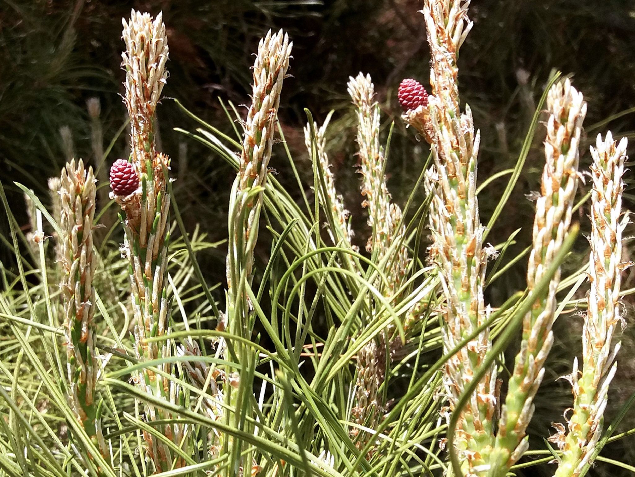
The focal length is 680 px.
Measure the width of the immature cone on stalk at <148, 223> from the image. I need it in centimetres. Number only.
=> 1.6
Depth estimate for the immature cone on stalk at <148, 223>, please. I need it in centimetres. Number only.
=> 23.7
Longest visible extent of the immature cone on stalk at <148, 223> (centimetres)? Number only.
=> 16.0
